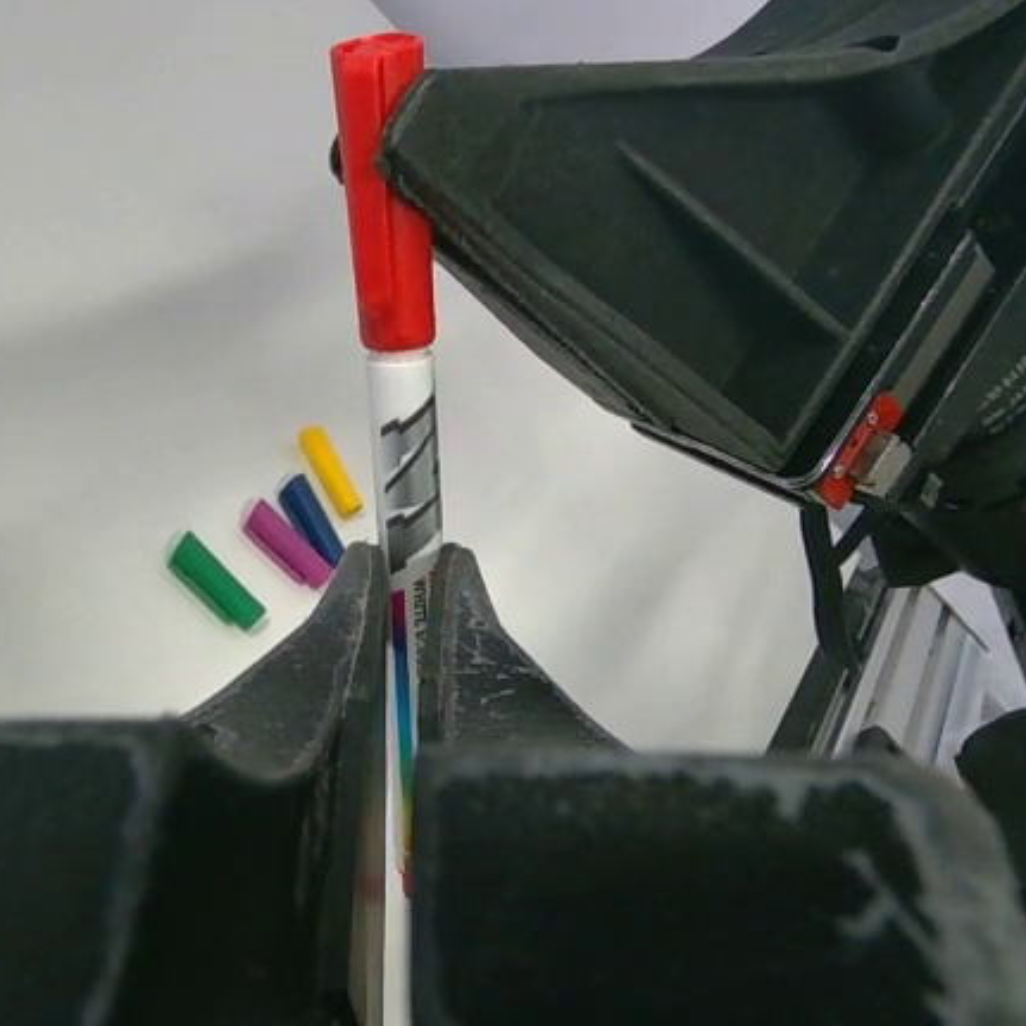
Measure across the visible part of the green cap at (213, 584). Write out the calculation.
True size ≈ 4.1 cm
Endpoints: (177, 547), (255, 628)
Size in the image = √((255 − 177)² + (628 − 547)²) = 112 px
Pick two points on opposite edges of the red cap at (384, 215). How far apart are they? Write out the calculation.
True size ≈ 4.1 cm
Endpoints: (376, 34), (390, 350)
Size in the image = √((390 − 376)² + (350 − 34)²) = 316 px
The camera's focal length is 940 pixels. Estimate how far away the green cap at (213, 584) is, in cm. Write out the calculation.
Depth = focal length × true size / size in the image = 940 × 4.1 / 112 = 34.4 cm
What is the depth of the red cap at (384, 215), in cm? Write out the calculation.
Depth = focal length × true size / size in the image = 940 × 4.1 / 316 = 12.2 cm
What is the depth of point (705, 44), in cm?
62.7
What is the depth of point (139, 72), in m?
0.493
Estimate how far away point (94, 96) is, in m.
0.462
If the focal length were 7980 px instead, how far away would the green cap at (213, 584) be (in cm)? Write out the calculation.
Depth = focal length × true size / size in the image = 7980 × 4.1 / 112 = 292.1 cm
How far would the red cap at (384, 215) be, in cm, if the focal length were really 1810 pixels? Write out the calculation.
Depth = focal length × true size / size in the image = 1810 × 4.1 / 316 = 23.5 cm
